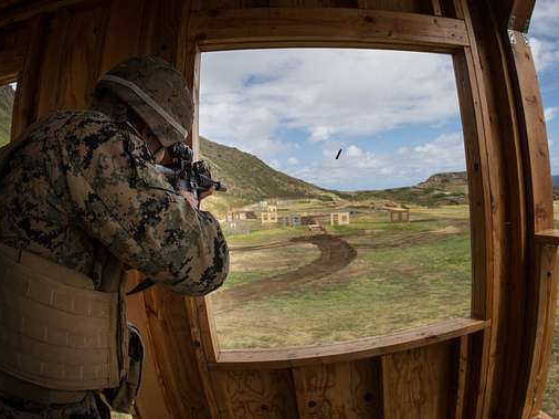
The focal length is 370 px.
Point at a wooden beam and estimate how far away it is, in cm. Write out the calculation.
Location: (323, 28)
Edge pixels: (190, 25), (464, 30)
Span in pixels = √((464 − 190)² + (30 − 25)²) = 274 px
Real span ≈ 94.2 cm
Distance = focal length × real span / span in pixels = 370 × 94.2 / 274 = 127.2 cm
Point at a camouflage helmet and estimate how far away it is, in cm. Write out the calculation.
Location: (154, 95)
Edge pixels: (118, 64), (190, 128)
Span in pixels = √((190 − 118)² + (128 − 64)²) = 96 px
Real span ≈ 20.6 cm
Distance = focal length × real span / span in pixels = 370 × 20.6 / 96 = 79.4 cm
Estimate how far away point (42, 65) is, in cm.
134.7
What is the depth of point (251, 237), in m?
1.570
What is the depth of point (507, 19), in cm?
136.9
